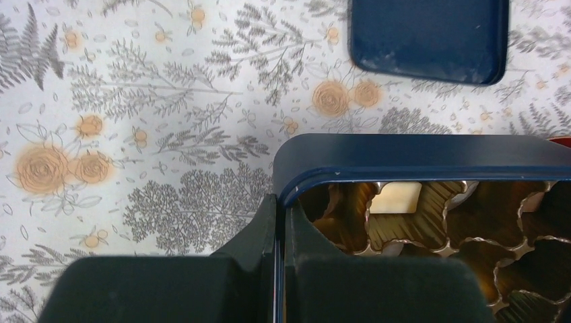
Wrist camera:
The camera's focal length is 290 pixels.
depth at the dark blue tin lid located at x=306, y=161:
132 mm
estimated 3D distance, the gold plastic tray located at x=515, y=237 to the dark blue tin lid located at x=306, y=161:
130 mm
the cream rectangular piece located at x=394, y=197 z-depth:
173 mm
